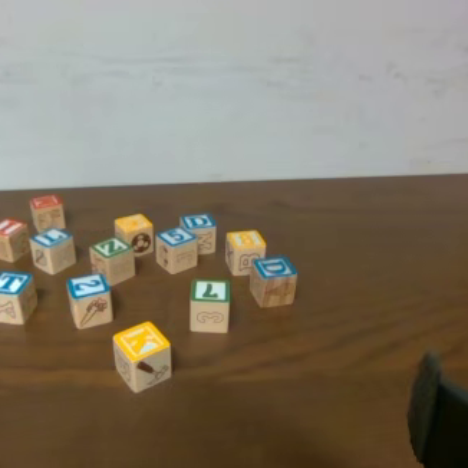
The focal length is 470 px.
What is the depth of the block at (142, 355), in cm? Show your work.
Actual span ≈ 4.1 cm
Edges: (131, 327), (154, 384)
Span in pixels = √((154 - 131)² + (384 - 327)²) = 61 px
Depth = focal length · actual span / span in pixels = 470 · 4.1 / 61 = 31.6 cm
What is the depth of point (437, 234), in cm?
49.5
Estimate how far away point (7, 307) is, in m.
0.366
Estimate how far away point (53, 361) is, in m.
0.340
